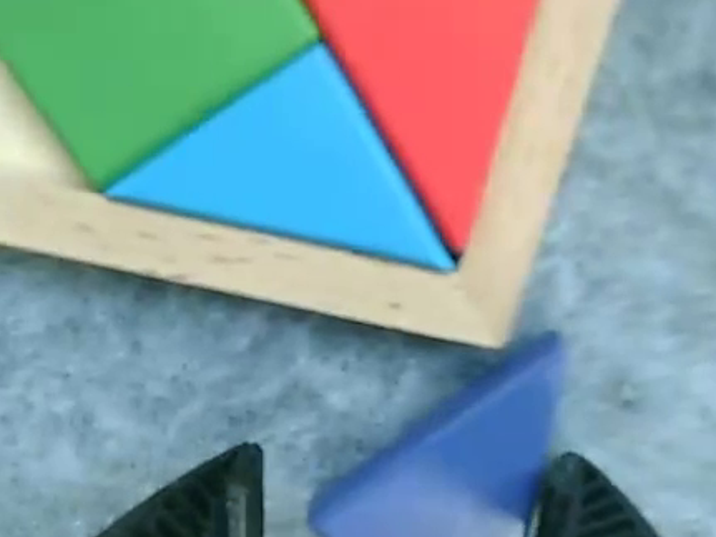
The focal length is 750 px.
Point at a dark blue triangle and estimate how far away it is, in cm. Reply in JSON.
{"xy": [451, 509], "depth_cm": 11.3}
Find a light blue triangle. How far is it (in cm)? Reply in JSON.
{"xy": [293, 162], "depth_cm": 9.7}
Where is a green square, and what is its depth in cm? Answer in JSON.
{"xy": [120, 44], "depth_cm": 9.3}
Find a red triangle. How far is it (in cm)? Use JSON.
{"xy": [427, 44], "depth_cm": 9.2}
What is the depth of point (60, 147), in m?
0.10
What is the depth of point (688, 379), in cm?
11.4
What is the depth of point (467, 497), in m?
0.11
